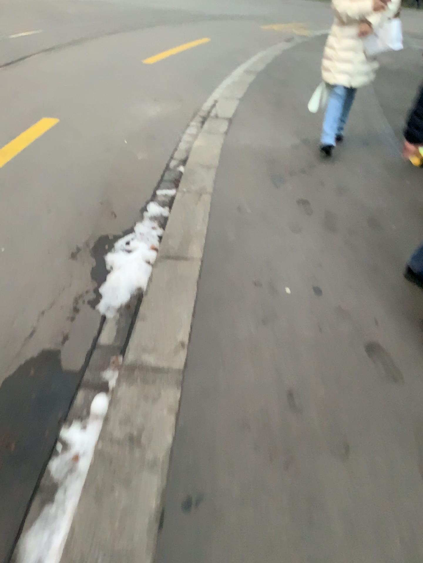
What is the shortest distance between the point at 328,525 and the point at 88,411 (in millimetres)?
893

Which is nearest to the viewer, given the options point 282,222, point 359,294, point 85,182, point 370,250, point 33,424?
point 33,424

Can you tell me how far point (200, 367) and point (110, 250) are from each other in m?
1.08

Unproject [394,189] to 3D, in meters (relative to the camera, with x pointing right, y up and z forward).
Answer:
(1.33, 0.63, 3.38)

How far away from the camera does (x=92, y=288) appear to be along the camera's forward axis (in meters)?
2.30

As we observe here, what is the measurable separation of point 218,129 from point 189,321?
2.94 metres

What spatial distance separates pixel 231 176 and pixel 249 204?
0.50 metres

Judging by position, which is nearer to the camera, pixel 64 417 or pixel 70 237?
pixel 64 417

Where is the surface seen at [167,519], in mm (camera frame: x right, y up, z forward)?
(-119, -675, 1286)

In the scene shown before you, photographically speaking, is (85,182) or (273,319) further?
(85,182)

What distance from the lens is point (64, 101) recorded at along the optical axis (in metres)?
4.98

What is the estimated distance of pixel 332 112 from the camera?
146 inches

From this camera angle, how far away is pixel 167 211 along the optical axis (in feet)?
9.81

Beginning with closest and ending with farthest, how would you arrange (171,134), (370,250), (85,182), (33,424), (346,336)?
(33,424) < (346,336) < (370,250) < (85,182) < (171,134)

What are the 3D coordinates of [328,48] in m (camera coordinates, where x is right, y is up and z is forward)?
(0.91, 1.77, 3.62)

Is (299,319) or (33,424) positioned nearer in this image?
(33,424)

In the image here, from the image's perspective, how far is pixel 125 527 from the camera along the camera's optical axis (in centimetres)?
127

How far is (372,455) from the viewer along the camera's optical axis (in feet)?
4.91

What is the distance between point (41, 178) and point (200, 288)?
5.86 ft

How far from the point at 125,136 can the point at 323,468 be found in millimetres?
3509

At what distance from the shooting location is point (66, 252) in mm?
2551

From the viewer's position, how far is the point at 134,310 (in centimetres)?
220

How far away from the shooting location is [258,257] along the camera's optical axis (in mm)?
2447
